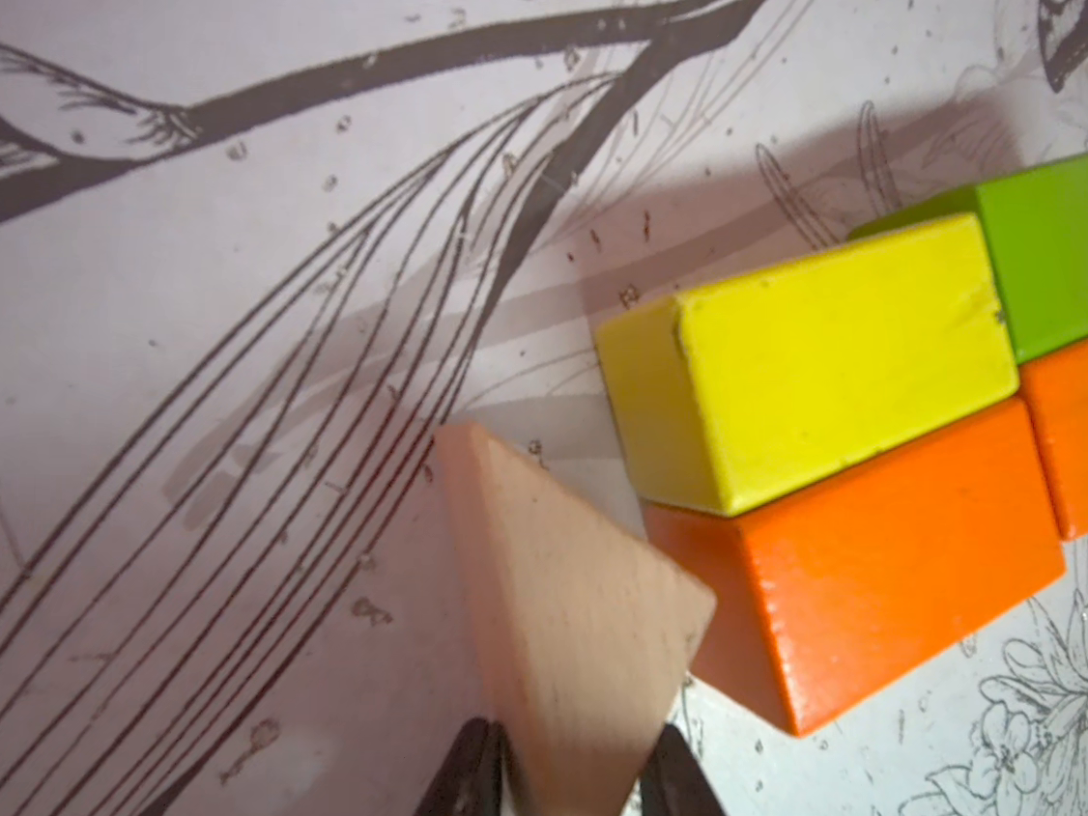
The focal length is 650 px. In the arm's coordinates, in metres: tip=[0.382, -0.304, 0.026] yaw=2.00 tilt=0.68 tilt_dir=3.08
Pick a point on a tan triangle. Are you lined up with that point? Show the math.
Tan triangle: at (564, 626)
Going straight down, the gripper lands at: (578, 760)
Offset right in the picture ≈ -0.009 m
Offset up in the picture ≈ 0.022 m
Picture right, in the arm's axes = (cos(yaw), sin(yaw)) = (cos(2.00), sin(2.00)) = (-0.416, 0.909)
Picture up, in the arm's axes = (-sin(yaw), cos(yaw)) = (-0.909, -0.416)
Move = offset right * picture right + offset up * picture up = -0.009 * (-0.416, 0.909) + 0.022 * (-0.909, -0.416) = (-0.016, -0.017) m
Target = tip + move = (0.382, -0.304) + (-0.016, -0.017) = (0.366, -0.321) m
Length of the move = sqrt((-0.016)^2 + (-0.017)^2) = 0.023 m
Lined up (within 0.02 m)? 0.023 >= 0.02, so no
